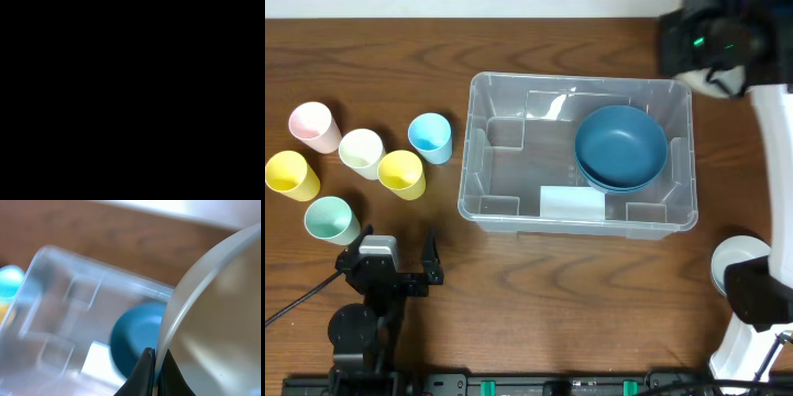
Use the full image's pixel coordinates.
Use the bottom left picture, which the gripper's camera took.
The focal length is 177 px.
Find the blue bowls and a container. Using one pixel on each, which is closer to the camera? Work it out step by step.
Blue bowls: at (135, 333), depth ≈ 41.0 cm
Container: at (54, 309), depth ≈ 46.1 cm
Compare the depths: 41.0 < 46.1
Closer to the camera: blue bowls
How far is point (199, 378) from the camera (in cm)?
13.7
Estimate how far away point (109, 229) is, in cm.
49.6
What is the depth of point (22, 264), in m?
0.490
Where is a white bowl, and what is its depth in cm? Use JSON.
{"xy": [254, 309], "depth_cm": 14.2}
